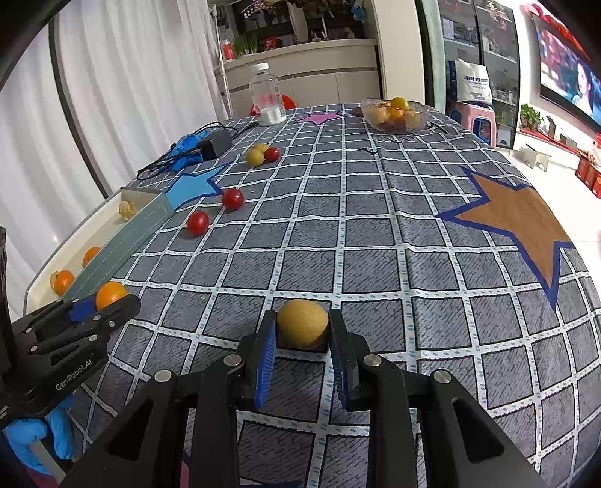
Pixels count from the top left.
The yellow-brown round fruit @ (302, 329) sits 4 in from the camera.
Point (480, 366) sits 3 in from the camera.
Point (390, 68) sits 39 in from the camera.
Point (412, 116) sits 12 in from the camera.
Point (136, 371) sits 5 in from the camera.
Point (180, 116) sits 40 in from the camera.
